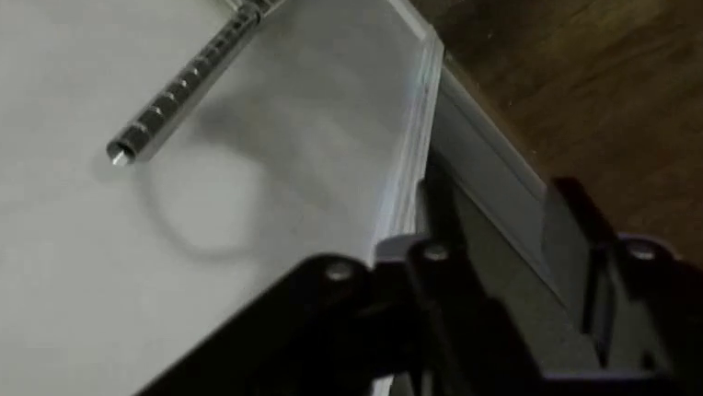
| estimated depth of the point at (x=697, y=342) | 3.7in |
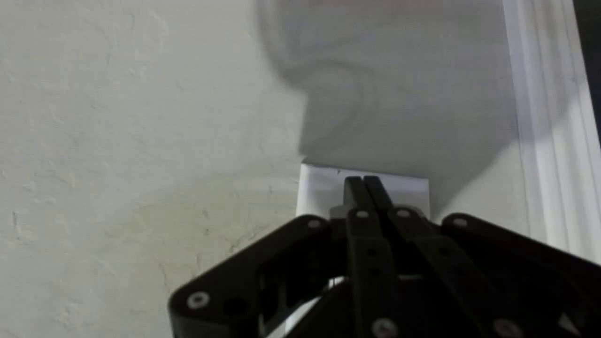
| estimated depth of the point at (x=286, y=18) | 9.6in |
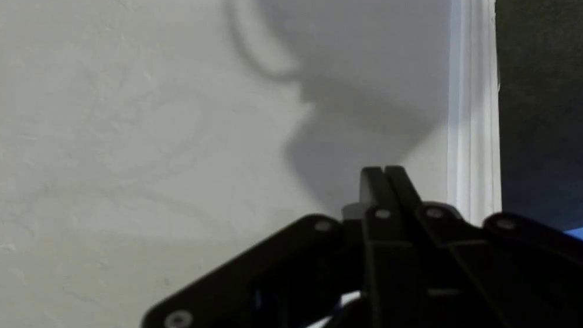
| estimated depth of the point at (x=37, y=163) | 9.9in |
